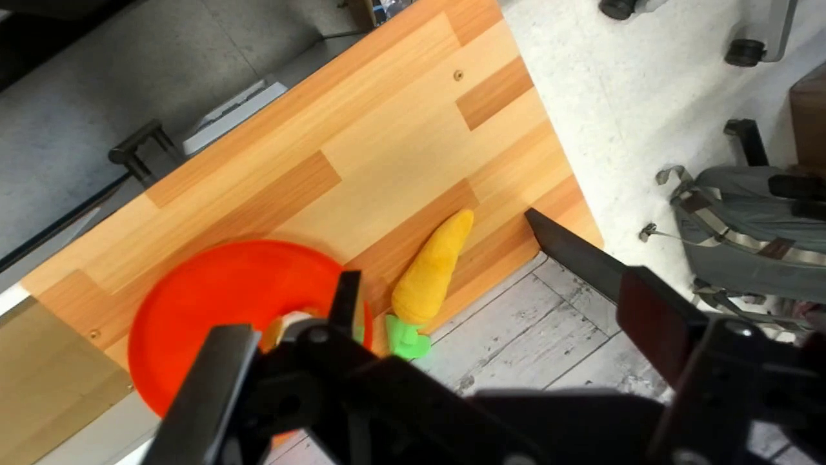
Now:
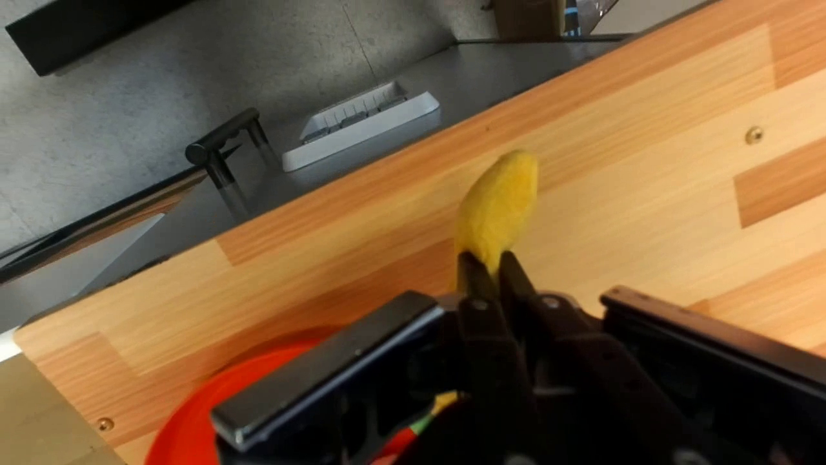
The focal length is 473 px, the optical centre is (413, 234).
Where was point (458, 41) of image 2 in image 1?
[324, 37]
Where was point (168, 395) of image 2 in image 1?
[134, 305]
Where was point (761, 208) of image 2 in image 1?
[477, 117]
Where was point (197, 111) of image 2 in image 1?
[105, 134]
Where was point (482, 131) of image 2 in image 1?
[296, 98]
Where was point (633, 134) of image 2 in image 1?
[387, 85]
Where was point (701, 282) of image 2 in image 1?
[460, 169]
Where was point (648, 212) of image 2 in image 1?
[412, 130]
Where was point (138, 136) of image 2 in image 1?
[53, 166]
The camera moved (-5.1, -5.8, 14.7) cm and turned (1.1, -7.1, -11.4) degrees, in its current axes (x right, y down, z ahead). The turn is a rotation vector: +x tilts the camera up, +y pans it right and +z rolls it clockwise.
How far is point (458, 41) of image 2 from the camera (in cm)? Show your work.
Match in image 1: (324, 37)
Lens distortion: small
With the camera's turn undone = (324, 37) rotated by (-1.1, 7.1, 11.4) degrees = (423, 42)
Parallax in x = 423 − 458 = -35 px
Pixels from centre = 423 − 413 = 10 px
Depth = (focal length × move right − pixels from centre × move ahead) / parallax = (473 × (-5.1) − 10 × 14.7) / (-35) = (-2412.3 − 147) / (-35) = -2559.3 / (-35) = 73.1 cm
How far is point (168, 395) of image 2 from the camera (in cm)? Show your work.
Match in image 1: (134, 305)
Lens distortion: small
With the camera's turn undone = (134, 305) rotated by (-1.1, 7.1, 11.4) degrees = (199, 262)
Parallax in y = 262 − 395 = -133 px
Pixels from centre = 262 − 234 = 28 px
Depth = (focal length × move down − pixels from centre × move ahead) / parallax = (473 × (-5.8) − 28 × 14.7) / (-133) = (-2743.4 − 411.6) / (-133) = -3155 / (-133) = 23.7 cm
